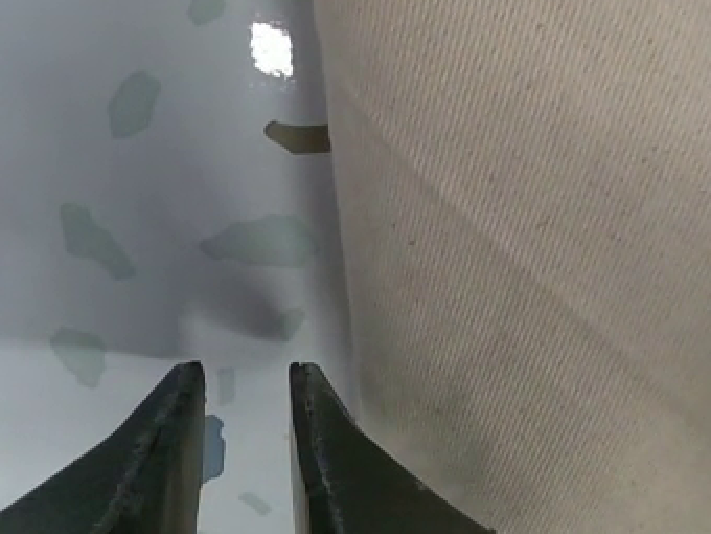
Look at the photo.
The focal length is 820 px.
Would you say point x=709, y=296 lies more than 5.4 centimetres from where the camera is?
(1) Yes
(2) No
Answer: 1
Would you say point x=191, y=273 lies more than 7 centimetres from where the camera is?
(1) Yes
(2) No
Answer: 1
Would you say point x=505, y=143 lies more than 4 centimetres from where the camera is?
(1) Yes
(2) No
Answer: 1
